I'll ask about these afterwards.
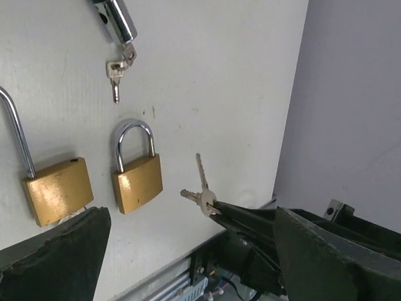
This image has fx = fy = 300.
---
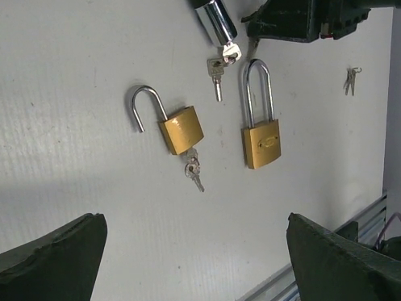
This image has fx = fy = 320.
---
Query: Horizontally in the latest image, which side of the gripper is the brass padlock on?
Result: right
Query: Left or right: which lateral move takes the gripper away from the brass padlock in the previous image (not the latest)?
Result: right
